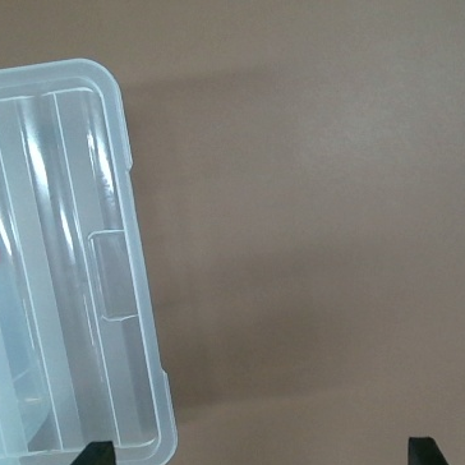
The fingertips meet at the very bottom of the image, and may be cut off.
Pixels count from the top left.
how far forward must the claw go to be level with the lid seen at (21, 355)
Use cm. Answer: It's 33.6 cm.
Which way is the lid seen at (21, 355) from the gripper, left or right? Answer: left
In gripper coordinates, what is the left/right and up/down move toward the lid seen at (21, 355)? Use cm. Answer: Shift 26.7 cm left and 6.9 cm down.
